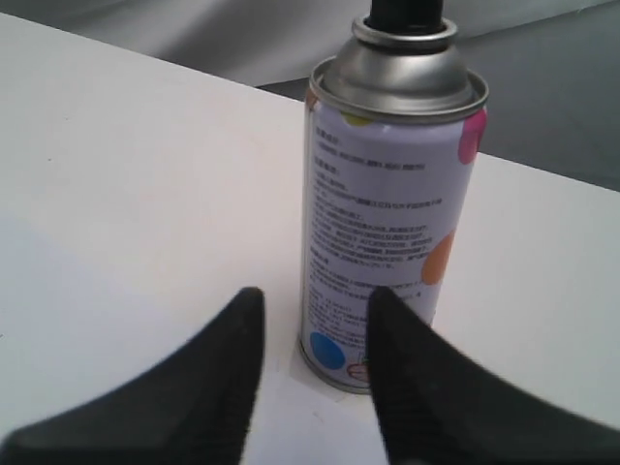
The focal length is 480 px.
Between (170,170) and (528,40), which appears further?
(528,40)

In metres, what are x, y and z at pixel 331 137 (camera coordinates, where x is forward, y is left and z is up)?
(0.147, -0.007, 0.023)

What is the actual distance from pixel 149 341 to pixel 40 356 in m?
0.05

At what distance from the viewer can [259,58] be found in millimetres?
759

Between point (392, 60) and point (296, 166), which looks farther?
point (296, 166)

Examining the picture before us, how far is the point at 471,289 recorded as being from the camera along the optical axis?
26.6 centimetres

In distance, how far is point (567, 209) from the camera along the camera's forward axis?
33.2 cm

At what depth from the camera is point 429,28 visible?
14.0 centimetres

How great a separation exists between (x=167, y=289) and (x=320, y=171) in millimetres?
136

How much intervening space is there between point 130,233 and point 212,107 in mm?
192

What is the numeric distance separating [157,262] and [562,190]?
11.29 inches

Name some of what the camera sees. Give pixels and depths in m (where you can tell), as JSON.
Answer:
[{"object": "nozzle", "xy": [407, 13]}, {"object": "can", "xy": [387, 214], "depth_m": 0.153}]

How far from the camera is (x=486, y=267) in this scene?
28.0cm

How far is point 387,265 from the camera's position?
0.17 metres

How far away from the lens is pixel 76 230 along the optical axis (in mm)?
292

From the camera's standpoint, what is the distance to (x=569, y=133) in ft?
2.00

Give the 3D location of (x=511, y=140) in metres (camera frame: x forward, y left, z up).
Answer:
(0.650, -0.273, 0.097)

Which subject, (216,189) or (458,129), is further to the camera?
(216,189)
